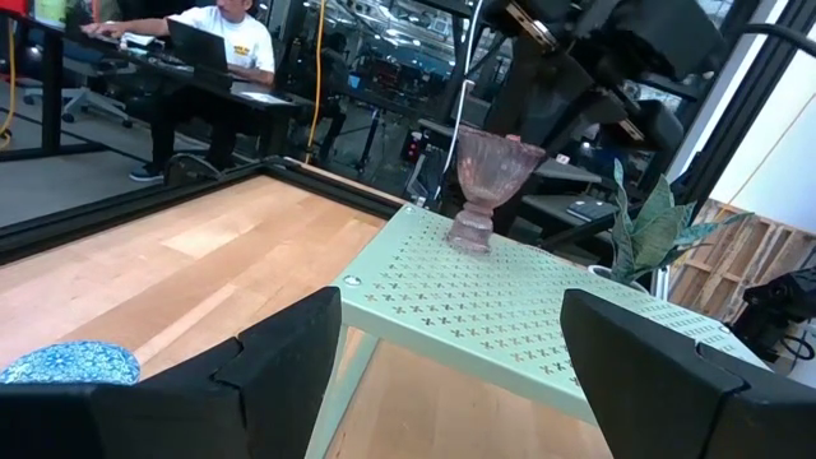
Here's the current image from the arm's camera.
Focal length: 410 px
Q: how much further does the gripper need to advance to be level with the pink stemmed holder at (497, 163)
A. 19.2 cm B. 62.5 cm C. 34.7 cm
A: A. 19.2 cm
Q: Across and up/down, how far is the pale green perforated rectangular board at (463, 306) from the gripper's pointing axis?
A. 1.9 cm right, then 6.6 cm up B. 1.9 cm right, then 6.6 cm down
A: B. 1.9 cm right, then 6.6 cm down
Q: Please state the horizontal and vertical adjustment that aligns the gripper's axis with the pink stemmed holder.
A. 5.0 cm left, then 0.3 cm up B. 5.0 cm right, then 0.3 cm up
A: B. 5.0 cm right, then 0.3 cm up
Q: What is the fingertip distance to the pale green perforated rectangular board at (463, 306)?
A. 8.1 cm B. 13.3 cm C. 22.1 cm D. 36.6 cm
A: B. 13.3 cm
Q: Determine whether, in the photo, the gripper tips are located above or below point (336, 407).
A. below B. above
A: B. above
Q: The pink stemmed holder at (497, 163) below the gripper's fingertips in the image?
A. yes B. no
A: B. no
